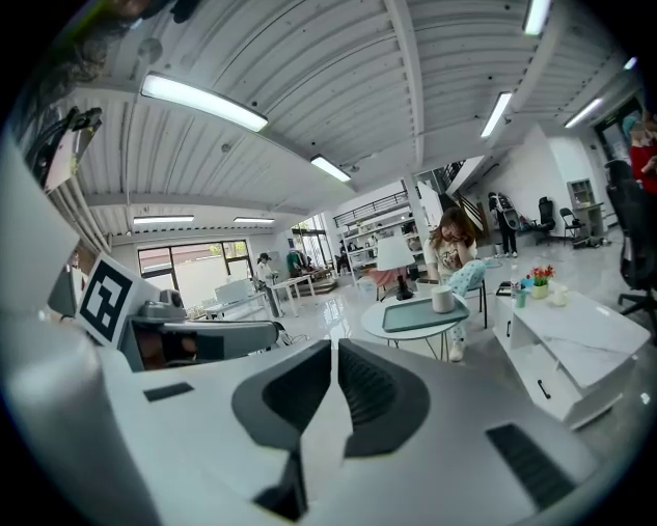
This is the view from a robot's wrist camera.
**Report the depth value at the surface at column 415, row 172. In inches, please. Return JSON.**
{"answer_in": 136.7}

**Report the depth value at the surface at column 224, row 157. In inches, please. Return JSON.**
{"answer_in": 73.8}

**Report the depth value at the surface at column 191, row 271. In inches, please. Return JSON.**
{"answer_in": 148.7}

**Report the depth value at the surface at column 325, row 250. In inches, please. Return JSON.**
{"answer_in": 202.1}

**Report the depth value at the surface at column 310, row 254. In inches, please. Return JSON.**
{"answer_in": 206.1}

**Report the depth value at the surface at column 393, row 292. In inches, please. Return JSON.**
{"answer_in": 119.4}

